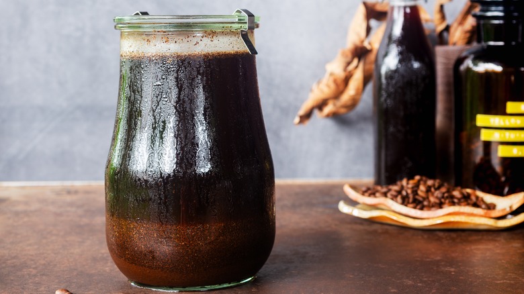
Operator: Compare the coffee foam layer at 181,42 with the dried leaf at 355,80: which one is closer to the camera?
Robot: The coffee foam layer is the nearer one.
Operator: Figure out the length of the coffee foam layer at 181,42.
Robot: My estimate is 10 cm.
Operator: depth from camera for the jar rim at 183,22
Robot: Around 82 cm.
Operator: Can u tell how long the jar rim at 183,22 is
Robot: Approximately 11 cm.
